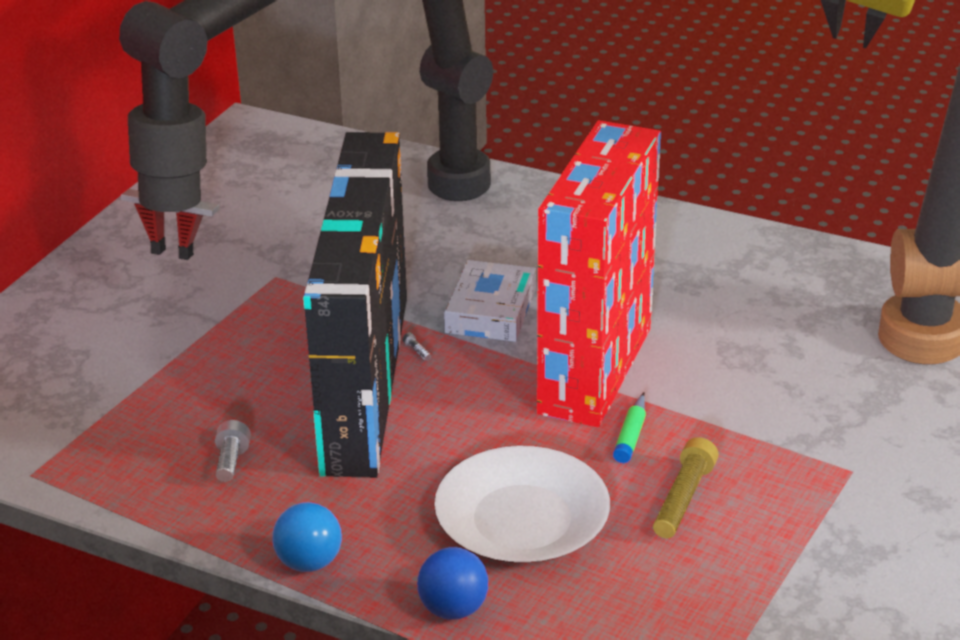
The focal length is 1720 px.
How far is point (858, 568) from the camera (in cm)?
141.6
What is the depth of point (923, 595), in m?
1.39
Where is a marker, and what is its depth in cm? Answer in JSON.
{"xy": [630, 431], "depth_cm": 154.1}
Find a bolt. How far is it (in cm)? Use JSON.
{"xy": [685, 484], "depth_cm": 146.8}
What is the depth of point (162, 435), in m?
1.57
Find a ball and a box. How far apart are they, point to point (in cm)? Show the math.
Ball: at (452, 583), depth ≈ 134.0 cm
Box: at (596, 271), depth ≈ 147.6 cm
Gap across the image ≈ 27.5 cm
Depth gap = 147.6 - 134.0 = 13.6 cm
Distance = √(gap across the image² + depth gap²) = √(27.5² + 13.6²) = 30.7 cm
